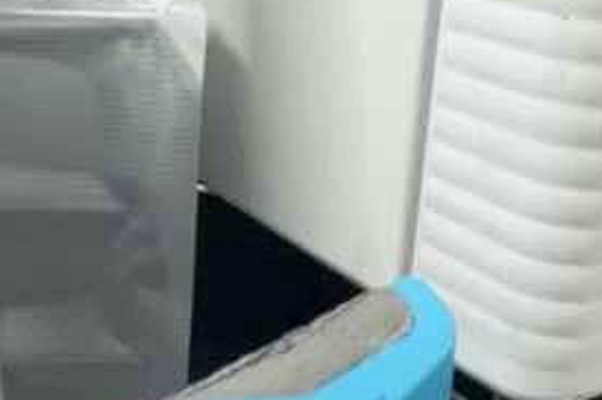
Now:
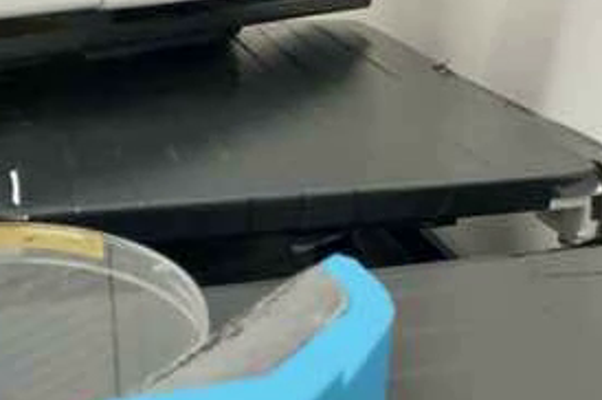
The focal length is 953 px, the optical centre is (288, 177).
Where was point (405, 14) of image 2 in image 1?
out of view
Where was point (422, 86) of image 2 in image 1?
out of view
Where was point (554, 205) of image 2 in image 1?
out of view
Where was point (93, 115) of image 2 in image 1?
out of view
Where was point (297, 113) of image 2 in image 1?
out of view
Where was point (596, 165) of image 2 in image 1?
out of view
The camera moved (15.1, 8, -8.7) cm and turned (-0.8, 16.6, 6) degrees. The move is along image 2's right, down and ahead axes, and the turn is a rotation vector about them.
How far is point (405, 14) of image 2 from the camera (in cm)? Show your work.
Match in image 1: out of view, so can't triangulate
Depth ≈ 54.7 cm
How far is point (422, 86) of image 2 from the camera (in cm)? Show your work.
Match in image 1: out of view, so can't triangulate
Depth ≈ 41.0 cm
